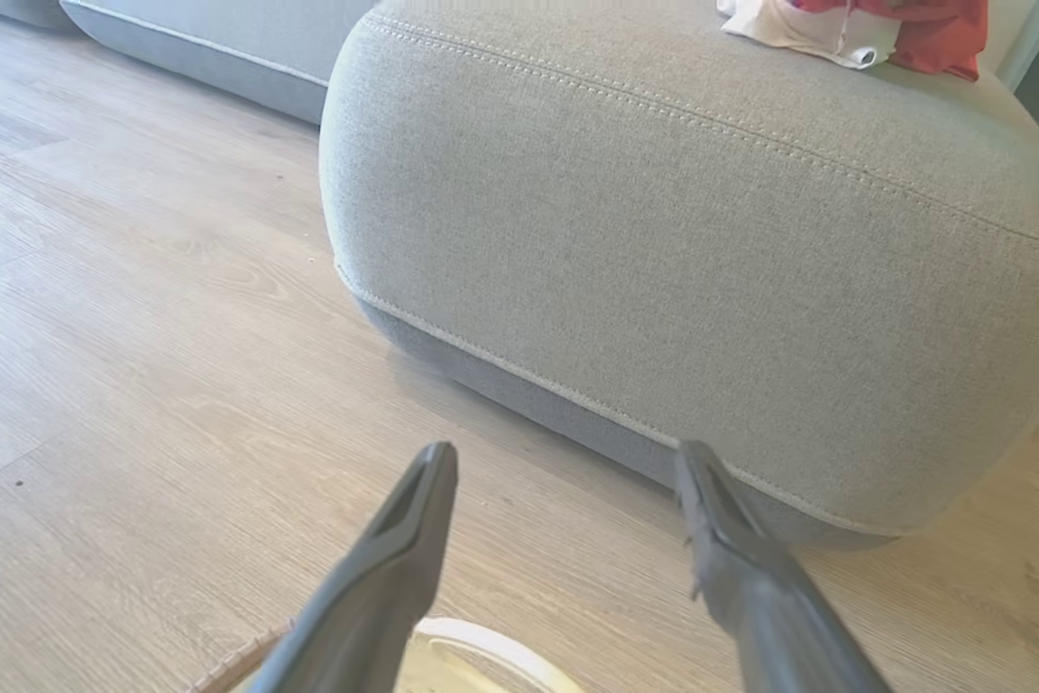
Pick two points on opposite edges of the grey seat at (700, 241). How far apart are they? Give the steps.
Real size ≈ 33.5 cm
Opposite edges: (644, 476), (749, 41)
Size in the image = √((749 − 644)² + (476 − 41)²) = 447 px
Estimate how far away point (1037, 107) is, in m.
1.261
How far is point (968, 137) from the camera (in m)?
0.318
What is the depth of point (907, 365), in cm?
32.3
